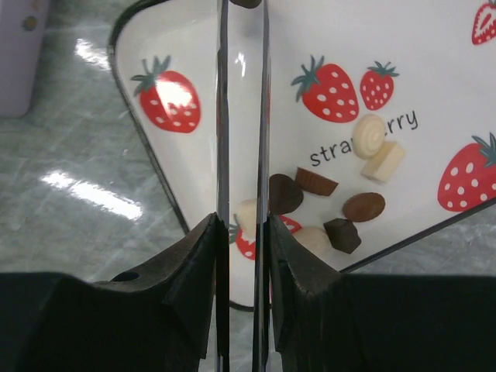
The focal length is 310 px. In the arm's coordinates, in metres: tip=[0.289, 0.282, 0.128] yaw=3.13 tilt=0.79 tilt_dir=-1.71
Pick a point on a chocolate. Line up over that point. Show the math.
Chocolate: at (312, 182)
Going straight down, the gripper lands at: (232, 192)
Error right in the picture ≈ 0.065 m
Error up in the picture ≈ 0.010 m
Picture right, in the arm's axes = (cos(yaw), sin(yaw)) = (cos(3.13), sin(3.13)) = (-1.000, 0.012)
Picture up, in the arm's axes = (-sin(yaw), cos(yaw)) = (-0.012, -1.000)
Move = error right × picture right + error up × picture up = 0.065 × (-1.000, 0.012) + 0.010 × (-0.012, -1.000) = (-0.065, -0.009) m
Target = tip + move = (0.289, 0.282) + (-0.065, -0.009) = (0.224, 0.273) m
Distance to move = √((-0.065)² + (-0.009)²) = 0.066 m
Lined up already (within 0.02 m)? 0.066 ≥ 0.02, so no
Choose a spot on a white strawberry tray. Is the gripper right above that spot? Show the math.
White strawberry tray: at (435, 101)
Going straight down, the gripper lands at: (232, 192)
Error right in the picture ≈ 0.187 m
Error up in the picture ≈ 0.082 m
Picture right, in the arm's axes = (cos(yaw), sin(yaw)) = (cos(3.13), sin(3.13)) = (-1.000, 0.012)
Picture up, in the arm's axes = (-sin(yaw), cos(yaw)) = (-0.012, -1.000)
Move = error right × picture right + error up × picture up = 0.187 × (-1.000, 0.012) + 0.082 × (-0.012, -1.000) = (-0.188, -0.080) m
Target = tip + move = (0.289, 0.282) + (-0.188, -0.080) = (0.101, 0.202) m
Distance to move = √((-0.188)² + (-0.080)²) = 0.204 m
Lined up (within 0.02 m)? 0.204 ≥ 0.02, so no
